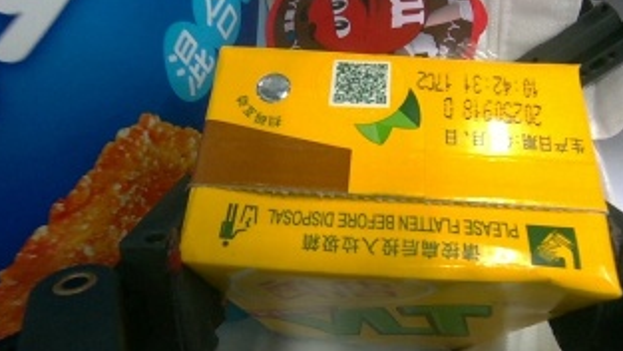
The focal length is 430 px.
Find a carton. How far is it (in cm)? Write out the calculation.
Position in the image: (399, 212)
Edge pixels: (194, 188), (606, 212)
Apparent size = sqrt((606 - 194)**2 + (212 - 188)**2) = 413 px
True size ~ 6.7 cm
Distance = focal length * true size / apparent size = 430 * 6.7 / 413 = 7.0 cm
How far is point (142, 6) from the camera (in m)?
0.083
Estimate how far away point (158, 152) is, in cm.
9.3
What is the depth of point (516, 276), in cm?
6.6
